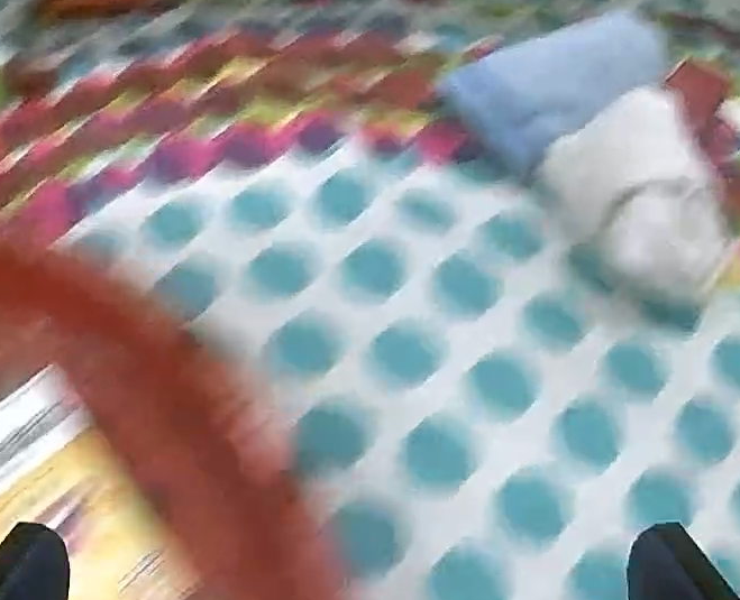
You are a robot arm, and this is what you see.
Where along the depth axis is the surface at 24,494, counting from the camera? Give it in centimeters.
Somewhere near 17.5 centimeters.

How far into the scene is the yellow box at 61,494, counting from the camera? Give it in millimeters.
Looks like 176 millimeters.

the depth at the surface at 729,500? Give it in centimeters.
Around 20.7 centimeters.

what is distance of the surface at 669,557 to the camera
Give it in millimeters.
92 millimeters from the camera.

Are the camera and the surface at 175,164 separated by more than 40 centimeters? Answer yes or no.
No

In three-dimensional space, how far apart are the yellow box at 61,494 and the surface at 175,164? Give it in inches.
6.4 inches or so.

